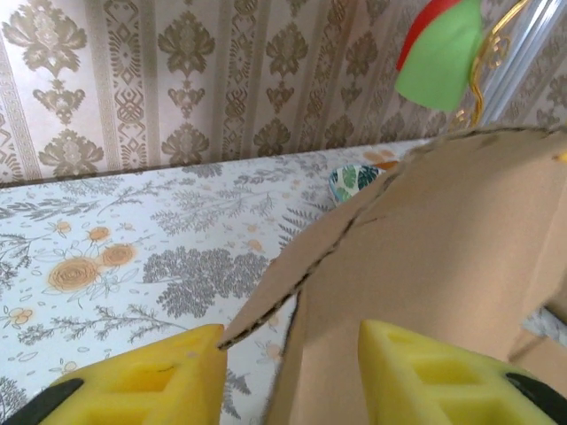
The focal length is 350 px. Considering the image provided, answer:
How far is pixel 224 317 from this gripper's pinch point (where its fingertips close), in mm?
236

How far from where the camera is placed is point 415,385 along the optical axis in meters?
0.060

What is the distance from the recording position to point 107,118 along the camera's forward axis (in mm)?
416

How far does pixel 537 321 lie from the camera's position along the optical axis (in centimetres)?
38.6

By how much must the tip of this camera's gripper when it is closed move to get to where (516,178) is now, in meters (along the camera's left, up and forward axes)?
(-0.104, 0.050, 0.064)

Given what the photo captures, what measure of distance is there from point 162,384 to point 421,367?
0.054 m

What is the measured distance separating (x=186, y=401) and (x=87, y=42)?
41.4 cm

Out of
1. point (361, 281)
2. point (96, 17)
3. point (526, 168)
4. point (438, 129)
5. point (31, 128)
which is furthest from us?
point (438, 129)

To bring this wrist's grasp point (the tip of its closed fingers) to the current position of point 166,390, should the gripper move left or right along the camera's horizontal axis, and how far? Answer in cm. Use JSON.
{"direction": "left", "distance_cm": 2.3}

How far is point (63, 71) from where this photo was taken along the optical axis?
1.197 ft

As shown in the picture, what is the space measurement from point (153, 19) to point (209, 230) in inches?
9.53

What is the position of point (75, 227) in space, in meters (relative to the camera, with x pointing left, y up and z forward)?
(0.224, -0.015, 0.364)

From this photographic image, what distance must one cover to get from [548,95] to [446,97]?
0.490m

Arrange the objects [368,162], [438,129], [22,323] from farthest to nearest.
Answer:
[438,129] > [368,162] > [22,323]

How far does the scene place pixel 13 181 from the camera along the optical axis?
40.6 centimetres

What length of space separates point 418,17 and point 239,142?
1.010ft

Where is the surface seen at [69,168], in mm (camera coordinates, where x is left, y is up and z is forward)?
(272, 56, 429)

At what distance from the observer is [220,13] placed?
408 mm

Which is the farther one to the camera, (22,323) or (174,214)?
(174,214)

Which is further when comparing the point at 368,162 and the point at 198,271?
the point at 368,162

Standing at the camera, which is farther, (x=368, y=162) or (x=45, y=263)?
(x=368, y=162)

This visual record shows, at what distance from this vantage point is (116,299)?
30.7cm

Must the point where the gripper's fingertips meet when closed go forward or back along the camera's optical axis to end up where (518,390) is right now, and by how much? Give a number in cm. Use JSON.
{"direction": "back", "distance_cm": 3.5}

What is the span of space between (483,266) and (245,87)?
1.331 ft

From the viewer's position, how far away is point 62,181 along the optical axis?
1.366 feet

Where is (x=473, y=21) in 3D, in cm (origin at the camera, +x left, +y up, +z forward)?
(-20.2, 20.7, 36.8)

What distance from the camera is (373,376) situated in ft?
0.261
